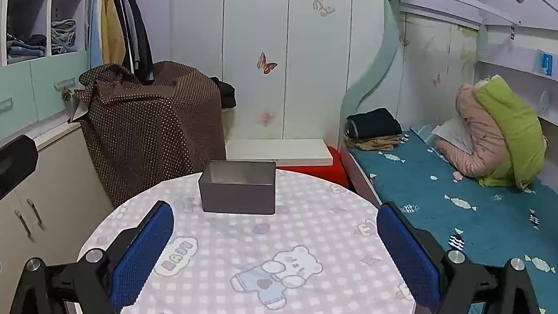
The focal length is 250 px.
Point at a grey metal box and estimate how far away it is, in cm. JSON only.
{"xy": [230, 186], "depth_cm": 44.9}
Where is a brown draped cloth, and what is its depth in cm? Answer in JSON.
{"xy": [146, 136], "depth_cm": 86.4}
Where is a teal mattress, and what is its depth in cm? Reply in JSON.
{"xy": [439, 201], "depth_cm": 90.3}
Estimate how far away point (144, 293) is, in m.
0.27
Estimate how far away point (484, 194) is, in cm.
88.9
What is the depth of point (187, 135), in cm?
91.3
